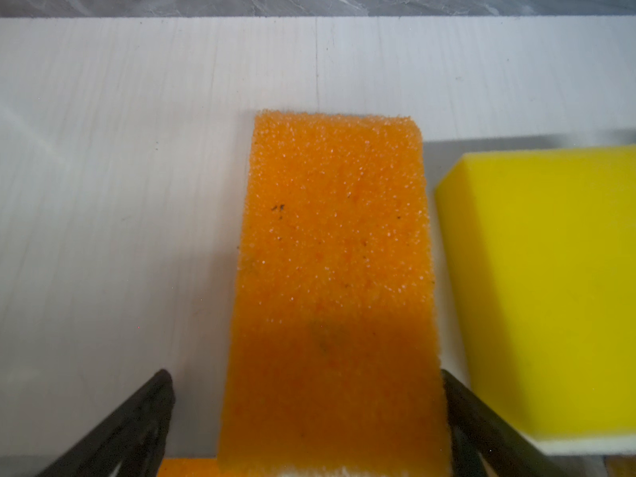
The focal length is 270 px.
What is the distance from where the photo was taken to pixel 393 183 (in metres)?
0.101

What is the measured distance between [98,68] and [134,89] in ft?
0.084

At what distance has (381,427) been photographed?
0.264 feet

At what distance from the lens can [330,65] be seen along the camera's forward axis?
5.59 inches

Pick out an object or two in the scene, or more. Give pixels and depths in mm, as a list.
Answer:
- orange-topped sponge [335,268]: 92 mm

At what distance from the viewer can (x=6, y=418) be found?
0.091 metres

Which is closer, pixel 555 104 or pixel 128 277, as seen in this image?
pixel 128 277

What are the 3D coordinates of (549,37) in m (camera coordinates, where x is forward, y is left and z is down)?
(0.155, -0.128, -0.104)

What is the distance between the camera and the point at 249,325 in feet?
0.278

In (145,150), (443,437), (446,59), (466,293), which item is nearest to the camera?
(443,437)

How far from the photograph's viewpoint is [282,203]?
0.096 meters

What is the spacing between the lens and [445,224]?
4.46 inches

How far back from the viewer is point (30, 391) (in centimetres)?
9.4

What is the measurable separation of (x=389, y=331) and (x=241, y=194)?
80 mm

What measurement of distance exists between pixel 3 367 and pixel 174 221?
80 mm

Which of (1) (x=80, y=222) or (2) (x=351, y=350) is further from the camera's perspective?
(1) (x=80, y=222)

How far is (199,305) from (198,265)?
1.5 centimetres

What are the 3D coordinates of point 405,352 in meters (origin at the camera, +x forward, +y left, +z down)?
(0.086, -0.027, 0.033)
